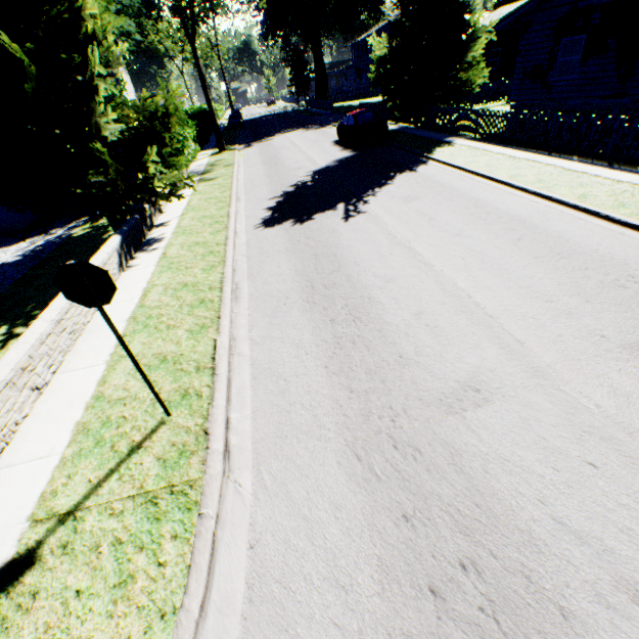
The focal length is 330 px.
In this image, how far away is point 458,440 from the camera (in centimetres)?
374

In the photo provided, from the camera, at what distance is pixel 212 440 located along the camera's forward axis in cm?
409

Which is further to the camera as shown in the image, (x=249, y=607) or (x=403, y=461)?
(x=403, y=461)

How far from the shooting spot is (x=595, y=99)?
589 inches

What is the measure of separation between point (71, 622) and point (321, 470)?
8.16 ft

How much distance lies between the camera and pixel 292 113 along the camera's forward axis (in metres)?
50.7

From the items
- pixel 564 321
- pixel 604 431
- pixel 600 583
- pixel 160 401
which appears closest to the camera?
pixel 600 583

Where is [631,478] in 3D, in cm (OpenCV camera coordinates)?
(300, 153, 316)

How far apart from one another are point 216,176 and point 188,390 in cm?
1633

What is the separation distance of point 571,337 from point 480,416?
2.11 m

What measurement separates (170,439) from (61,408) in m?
2.12

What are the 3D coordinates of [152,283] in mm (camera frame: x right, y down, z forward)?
(-4086, -884, 8015)

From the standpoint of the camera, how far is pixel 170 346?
5821mm

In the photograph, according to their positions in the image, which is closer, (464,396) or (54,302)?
(464,396)

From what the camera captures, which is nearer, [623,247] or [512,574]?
[512,574]

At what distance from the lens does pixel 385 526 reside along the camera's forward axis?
124 inches

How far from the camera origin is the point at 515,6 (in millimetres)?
29490

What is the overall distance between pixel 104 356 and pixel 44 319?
3.94ft

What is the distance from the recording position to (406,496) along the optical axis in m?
3.33

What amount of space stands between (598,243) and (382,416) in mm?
6291

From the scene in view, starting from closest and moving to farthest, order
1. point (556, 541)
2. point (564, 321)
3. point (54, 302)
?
point (556, 541) → point (564, 321) → point (54, 302)

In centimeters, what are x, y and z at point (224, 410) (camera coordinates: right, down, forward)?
(-131, 125, 451)

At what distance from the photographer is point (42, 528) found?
138 inches
